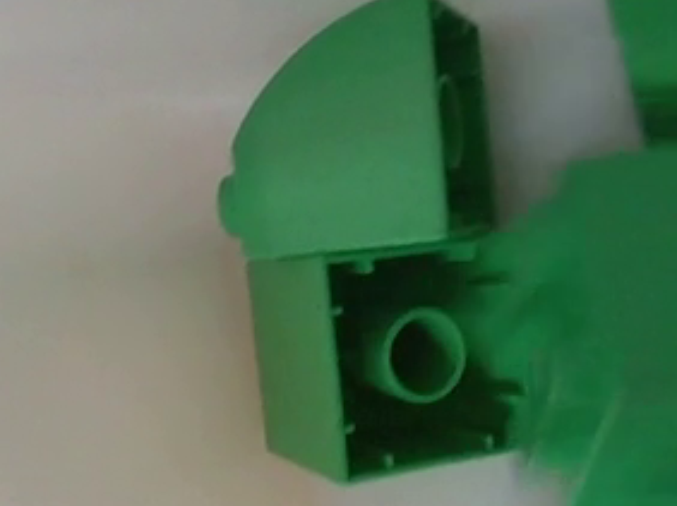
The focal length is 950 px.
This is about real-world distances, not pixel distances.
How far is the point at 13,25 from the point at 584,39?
0.082 meters

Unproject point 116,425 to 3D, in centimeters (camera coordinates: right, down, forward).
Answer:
(-2.7, 2.1, 11.2)

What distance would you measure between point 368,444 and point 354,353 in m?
0.012

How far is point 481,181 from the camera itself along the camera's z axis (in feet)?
0.418

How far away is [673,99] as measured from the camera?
117mm

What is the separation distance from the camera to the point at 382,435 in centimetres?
12.7

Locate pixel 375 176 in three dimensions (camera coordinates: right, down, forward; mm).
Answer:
(4, -9, 119)

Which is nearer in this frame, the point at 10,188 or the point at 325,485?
the point at 10,188

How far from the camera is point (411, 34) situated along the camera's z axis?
4.64 inches

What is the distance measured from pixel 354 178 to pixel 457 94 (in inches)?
0.67

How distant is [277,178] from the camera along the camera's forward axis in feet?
0.418

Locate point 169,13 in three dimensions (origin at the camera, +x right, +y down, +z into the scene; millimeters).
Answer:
(-20, -28, 110)

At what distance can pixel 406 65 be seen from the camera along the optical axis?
11.8 centimetres

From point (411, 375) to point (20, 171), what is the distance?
0.057m

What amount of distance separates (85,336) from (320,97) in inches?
1.69

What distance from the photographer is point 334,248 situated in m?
0.122

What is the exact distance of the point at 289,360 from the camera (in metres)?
0.129

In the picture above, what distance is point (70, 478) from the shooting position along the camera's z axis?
0.336 ft
